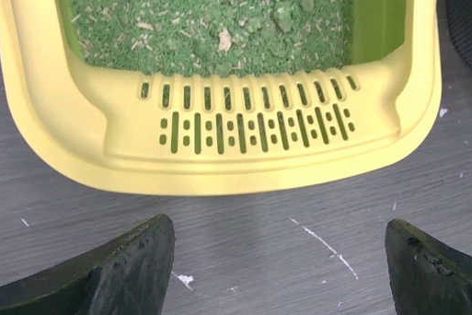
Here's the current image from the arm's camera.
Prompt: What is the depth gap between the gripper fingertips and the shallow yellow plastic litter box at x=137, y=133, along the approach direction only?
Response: about 3 in

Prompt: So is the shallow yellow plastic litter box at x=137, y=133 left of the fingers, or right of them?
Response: left

